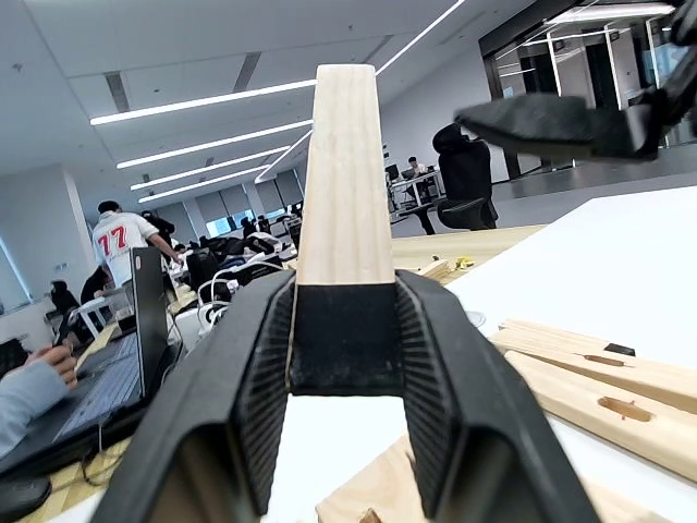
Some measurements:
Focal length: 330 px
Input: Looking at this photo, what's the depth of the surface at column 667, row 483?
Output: about 7.9 in
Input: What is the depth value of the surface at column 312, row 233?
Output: about 4.2 in
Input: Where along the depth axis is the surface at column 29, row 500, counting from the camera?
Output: about 15.7 in
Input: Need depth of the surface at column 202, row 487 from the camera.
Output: about 2.1 in
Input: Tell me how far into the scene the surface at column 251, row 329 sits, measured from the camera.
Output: about 2.6 in
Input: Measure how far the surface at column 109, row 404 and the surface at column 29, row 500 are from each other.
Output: about 7.3 in
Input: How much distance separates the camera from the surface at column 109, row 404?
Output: about 22.7 in
